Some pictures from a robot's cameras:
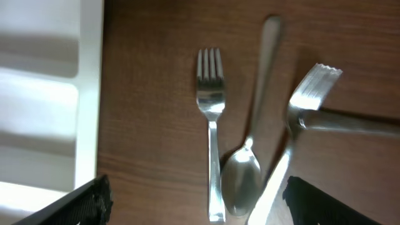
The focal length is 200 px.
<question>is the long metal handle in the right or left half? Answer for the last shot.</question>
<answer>right</answer>
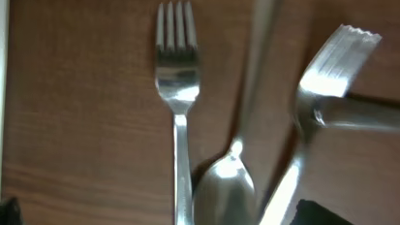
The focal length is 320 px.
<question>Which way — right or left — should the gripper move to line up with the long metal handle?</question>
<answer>right</answer>
